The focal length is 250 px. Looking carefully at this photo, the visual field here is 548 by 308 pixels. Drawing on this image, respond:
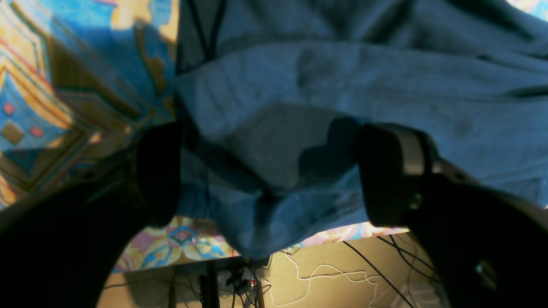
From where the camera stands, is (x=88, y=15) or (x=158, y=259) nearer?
(x=88, y=15)

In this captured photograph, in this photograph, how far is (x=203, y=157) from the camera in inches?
3.79

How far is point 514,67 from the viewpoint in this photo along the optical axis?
104 millimetres

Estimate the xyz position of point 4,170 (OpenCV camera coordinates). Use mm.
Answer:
(-110, 7, 102)

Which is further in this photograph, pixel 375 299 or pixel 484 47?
pixel 375 299

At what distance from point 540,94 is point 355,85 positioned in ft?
0.315

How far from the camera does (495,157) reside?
0.383ft

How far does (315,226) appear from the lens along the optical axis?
0.130m

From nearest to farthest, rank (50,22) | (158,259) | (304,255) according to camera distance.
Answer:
(50,22), (158,259), (304,255)

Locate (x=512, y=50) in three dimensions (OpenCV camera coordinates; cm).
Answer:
(10.5, -4.6, 10.3)

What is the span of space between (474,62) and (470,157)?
0.045 metres

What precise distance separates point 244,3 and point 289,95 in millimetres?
40

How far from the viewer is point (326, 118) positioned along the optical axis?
0.099 m

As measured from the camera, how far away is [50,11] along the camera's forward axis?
8.5 centimetres

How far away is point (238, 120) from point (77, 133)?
6.8 cm

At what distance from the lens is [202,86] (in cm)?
9.0

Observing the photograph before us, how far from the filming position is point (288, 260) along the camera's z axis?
4.127ft

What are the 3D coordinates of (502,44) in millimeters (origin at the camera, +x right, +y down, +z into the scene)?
(99, -47, 102)

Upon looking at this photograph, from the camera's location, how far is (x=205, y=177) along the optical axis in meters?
0.102

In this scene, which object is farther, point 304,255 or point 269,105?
point 304,255

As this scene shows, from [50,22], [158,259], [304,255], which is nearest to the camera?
[50,22]

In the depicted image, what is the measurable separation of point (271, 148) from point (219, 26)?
0.052m

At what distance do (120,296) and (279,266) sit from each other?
706mm
